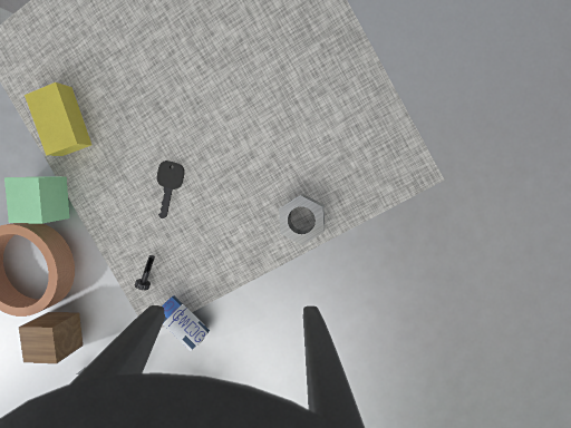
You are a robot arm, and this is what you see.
Along the approach direction, how far is the nut at pixel (294, 231) past the fingertips? Answer: 18.1 cm
need to line the fingers up with the roll of tape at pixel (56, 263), which way, left or right? Answer: left
My fingers need to get to the block at pixel (58, 119). Left or right, up or down, forward or back, by how much each? Answer: left 19.2 cm; up 5.0 cm; forward 23.0 cm
Is the key on the left or right of the gripper as seen in the photo? Answer: left
From the tips of the fingers, how far forward along the approach axis is the key? Answer: 22.0 cm
What lateral correction lines the TCP up with the cube at pixel (50, 337)? Answer: left 20.7 cm
How far from the camera would you say the bolt is? Answer: 35.8 cm
